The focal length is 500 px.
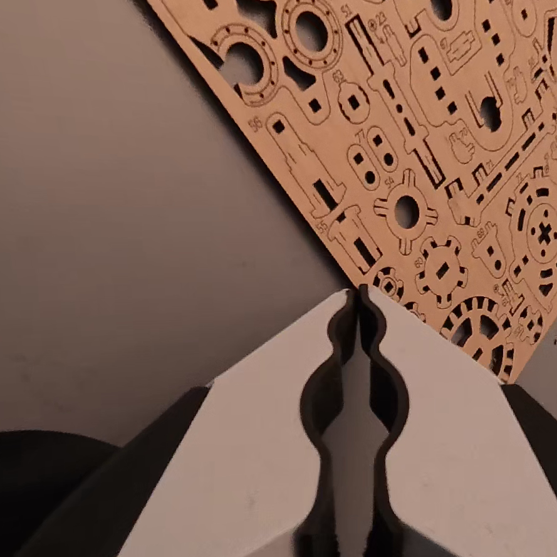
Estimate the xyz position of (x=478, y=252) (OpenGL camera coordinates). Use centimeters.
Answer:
(7.4, 0.9, -17.7)

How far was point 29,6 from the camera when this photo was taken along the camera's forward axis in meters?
0.120

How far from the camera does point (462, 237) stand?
174mm

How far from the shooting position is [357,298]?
0.435 ft

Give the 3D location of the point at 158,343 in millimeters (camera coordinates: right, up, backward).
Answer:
(-28, -17, -129)

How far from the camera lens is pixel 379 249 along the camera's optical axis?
157 millimetres

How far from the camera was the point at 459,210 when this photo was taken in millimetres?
174

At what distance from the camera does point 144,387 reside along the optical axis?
4.99 inches

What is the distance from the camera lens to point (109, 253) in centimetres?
12.5

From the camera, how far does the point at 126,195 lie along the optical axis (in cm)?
12.7

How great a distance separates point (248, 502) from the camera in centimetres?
7.2
